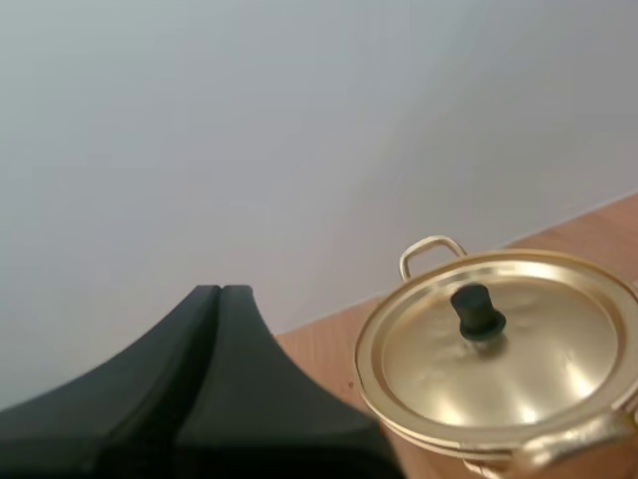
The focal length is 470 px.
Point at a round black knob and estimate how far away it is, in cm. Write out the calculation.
Location: (483, 322)
Opposite edges: (461, 322), (492, 303)
Apparent span = sqrt((492 - 461)**2 + (322 - 303)**2) = 36 px
True span ~ 2.1 cm
Distance from the camera = focal length * true span / apparent span = 470 * 2.1 / 36 = 27.4 cm
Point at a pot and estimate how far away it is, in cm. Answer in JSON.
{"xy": [503, 361], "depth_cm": 25.8}
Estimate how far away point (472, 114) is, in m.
0.442
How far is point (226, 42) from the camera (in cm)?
42.1
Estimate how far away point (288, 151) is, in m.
0.458
